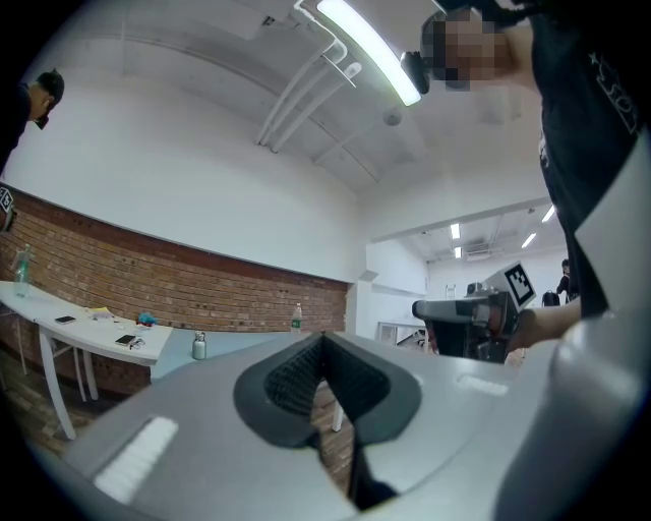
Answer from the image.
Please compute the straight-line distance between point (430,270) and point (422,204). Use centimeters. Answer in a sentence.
The 3D distance between point (430,270) and point (422,204) comes to 422.4 centimeters.
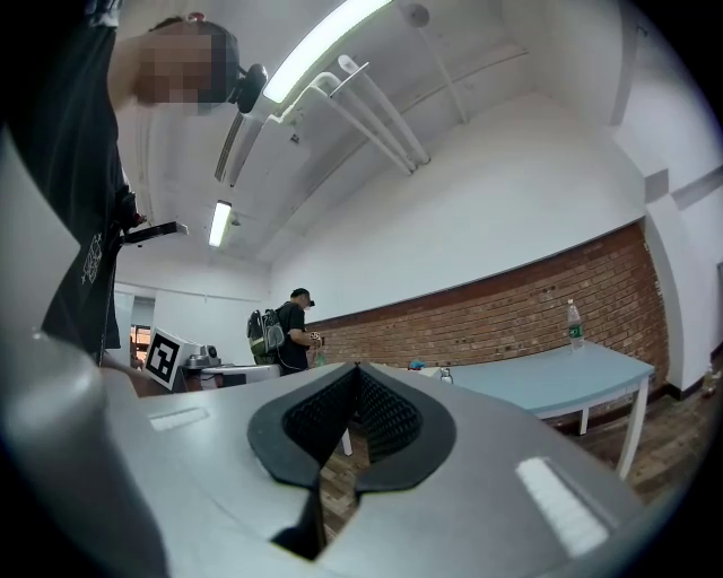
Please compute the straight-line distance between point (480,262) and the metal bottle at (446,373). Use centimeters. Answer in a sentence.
The 3D distance between point (480,262) and the metal bottle at (446,373) comes to 81.5 centimeters.
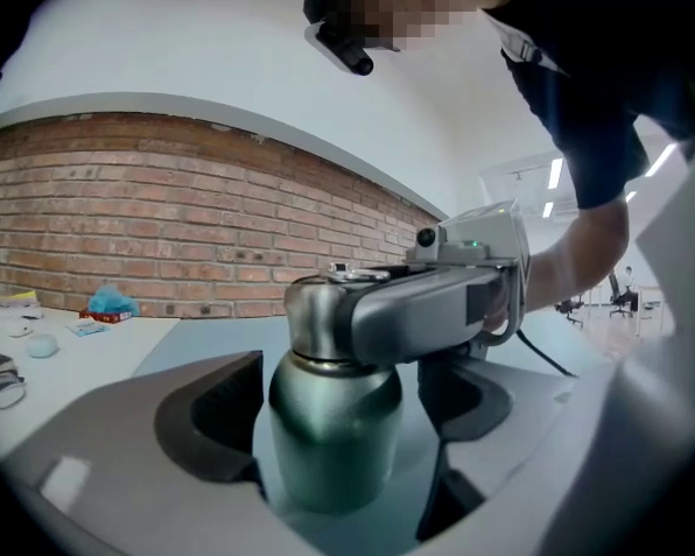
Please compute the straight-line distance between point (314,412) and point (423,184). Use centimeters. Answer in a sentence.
The 3D distance between point (314,412) and point (423,184) comes to 117.5 centimeters.
